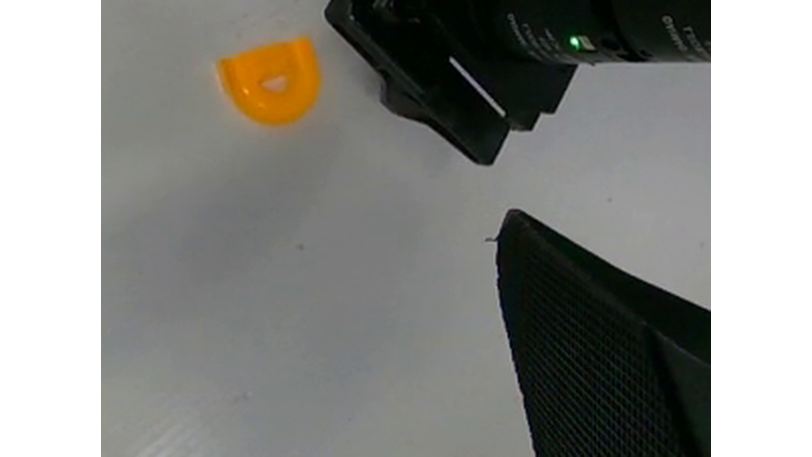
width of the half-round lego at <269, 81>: 47 millimetres.
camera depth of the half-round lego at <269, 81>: 391 millimetres.
